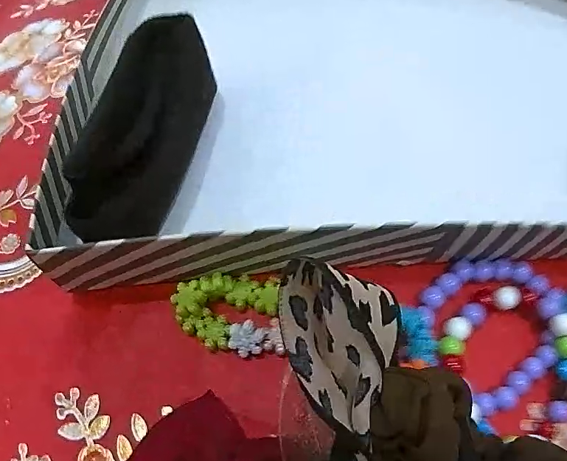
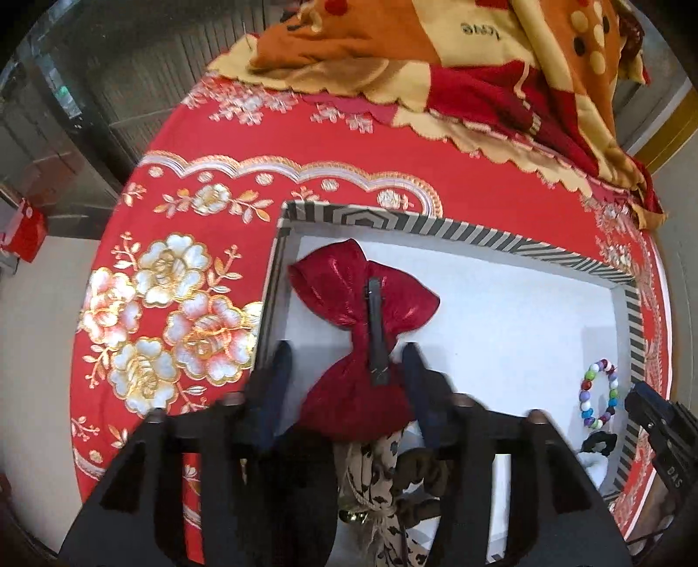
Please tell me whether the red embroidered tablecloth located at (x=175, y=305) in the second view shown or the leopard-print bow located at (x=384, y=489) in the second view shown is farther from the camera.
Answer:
The red embroidered tablecloth
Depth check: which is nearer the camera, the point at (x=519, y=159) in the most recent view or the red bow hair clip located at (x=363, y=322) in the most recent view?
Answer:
The red bow hair clip located at (x=363, y=322) in the most recent view
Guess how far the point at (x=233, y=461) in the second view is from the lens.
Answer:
0.056 meters
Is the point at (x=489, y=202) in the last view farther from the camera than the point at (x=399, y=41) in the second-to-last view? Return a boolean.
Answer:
False
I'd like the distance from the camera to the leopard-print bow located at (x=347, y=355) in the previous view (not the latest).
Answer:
0.100 meters
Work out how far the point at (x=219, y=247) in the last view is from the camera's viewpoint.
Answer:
0.167 meters
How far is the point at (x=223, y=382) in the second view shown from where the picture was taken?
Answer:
0.142 meters
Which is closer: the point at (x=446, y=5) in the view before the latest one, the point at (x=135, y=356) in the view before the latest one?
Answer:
The point at (x=135, y=356) in the view before the latest one
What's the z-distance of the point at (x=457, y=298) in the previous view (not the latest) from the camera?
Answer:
0.169 meters
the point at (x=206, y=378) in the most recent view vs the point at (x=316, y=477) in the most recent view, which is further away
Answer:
The point at (x=206, y=378) in the most recent view
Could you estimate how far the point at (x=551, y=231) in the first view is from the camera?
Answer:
0.149 meters
